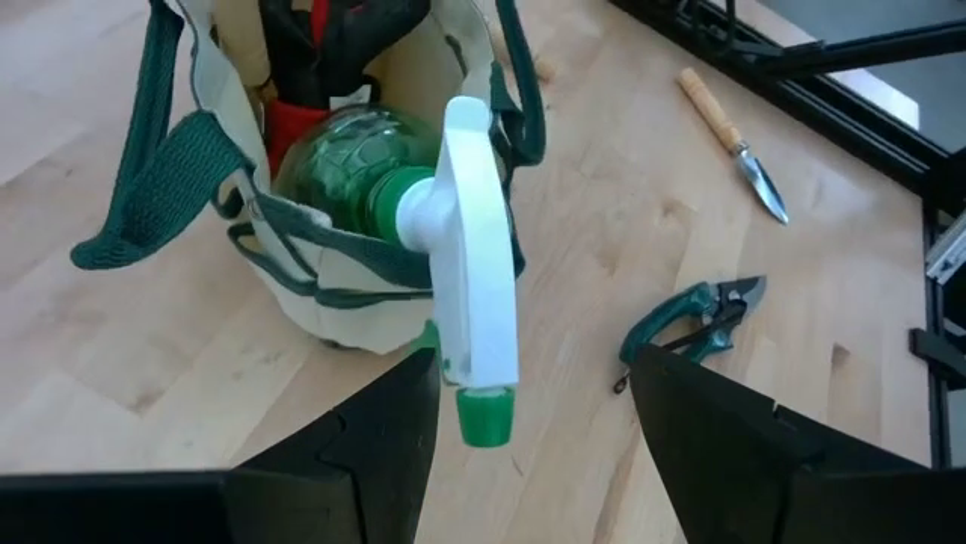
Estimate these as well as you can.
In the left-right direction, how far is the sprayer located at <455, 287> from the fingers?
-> 0.7 inches to the left
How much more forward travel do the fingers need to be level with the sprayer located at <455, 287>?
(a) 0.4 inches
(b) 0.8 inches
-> (b)
